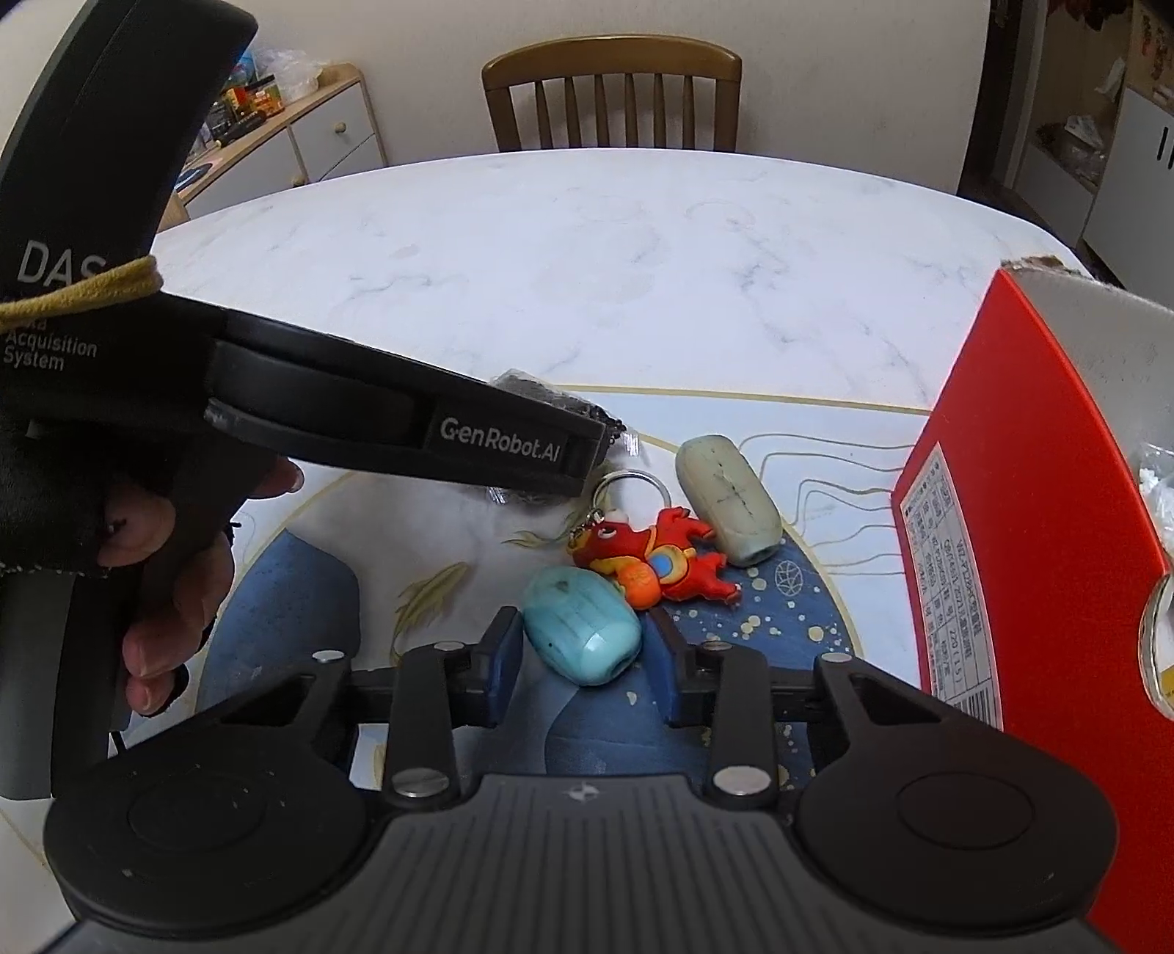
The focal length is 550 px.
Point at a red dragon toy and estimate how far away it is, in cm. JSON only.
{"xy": [650, 564], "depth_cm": 15.7}
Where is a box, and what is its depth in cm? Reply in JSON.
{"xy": [1037, 568], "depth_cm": 9.0}
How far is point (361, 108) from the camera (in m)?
0.806
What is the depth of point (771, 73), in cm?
72.4
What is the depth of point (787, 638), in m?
0.153
